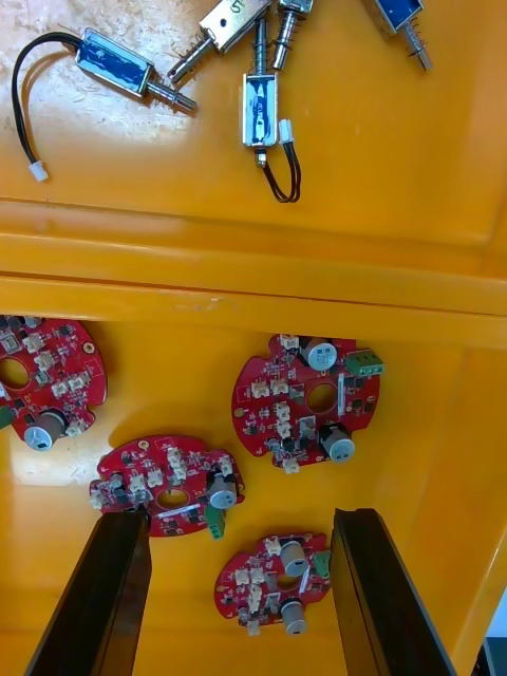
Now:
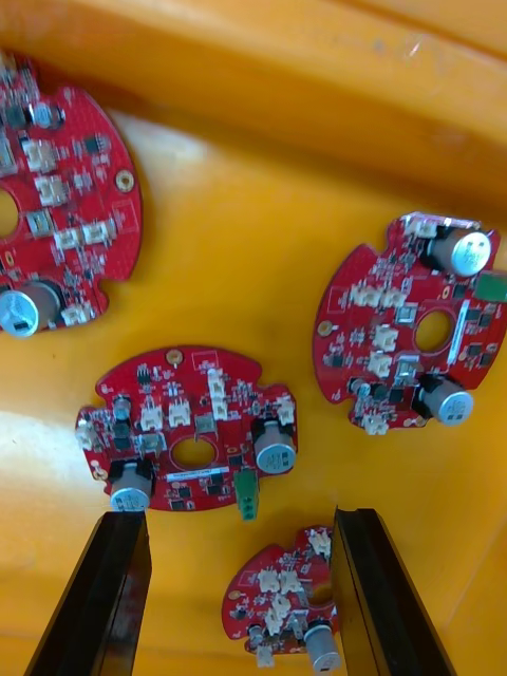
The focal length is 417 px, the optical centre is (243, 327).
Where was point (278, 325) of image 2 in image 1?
[212, 408]
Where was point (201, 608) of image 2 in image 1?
[204, 599]
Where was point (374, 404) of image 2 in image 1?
[287, 452]
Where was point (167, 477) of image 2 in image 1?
[158, 516]
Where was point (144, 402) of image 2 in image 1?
[131, 473]
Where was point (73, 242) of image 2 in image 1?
[64, 390]
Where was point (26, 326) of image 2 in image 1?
[45, 445]
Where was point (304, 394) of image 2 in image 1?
[242, 448]
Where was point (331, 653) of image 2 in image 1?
[299, 620]
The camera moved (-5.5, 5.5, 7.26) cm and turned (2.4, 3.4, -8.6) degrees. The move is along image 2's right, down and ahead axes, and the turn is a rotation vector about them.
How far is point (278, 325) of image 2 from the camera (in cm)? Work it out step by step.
Same point in image 1: (212, 408)
Lens distortion: small
Without the rotation = (212, 408) rotated by (-2.4, -3.4, 8.6) degrees = (173, 419)
Parallax in x = 173 − 278 = -105 px
Pixels from centre = 173 − 243 = -70 px
Depth = (focal length × move right − pixels from centre × move ahead) / parallax = (417 × (-5.5) − (-70) × 7.26) / (-105) = (-2293.5 − (-508.2)) / (-105) = -1785.3 / (-105) = 17.0 cm
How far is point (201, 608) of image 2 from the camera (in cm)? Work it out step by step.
Same point in image 1: (204, 599)
Lens distortion: small
Without the rotation = (204, 599) rotated by (-2.4, -3.4, 8.6) degrees = (134, 616)
Parallax in x = 134 − 201 = -67 px
Pixels from centre = 134 − 243 = -109 px
Depth = (focal length × move right − pixels from centre × move ahead) / parallax = (417 × (-5.5) − (-109) × 7.26) / (-67) = (-2293.5 − (-791.34)) / (-67) = -1502.16 / (-67) = 22.4 cm
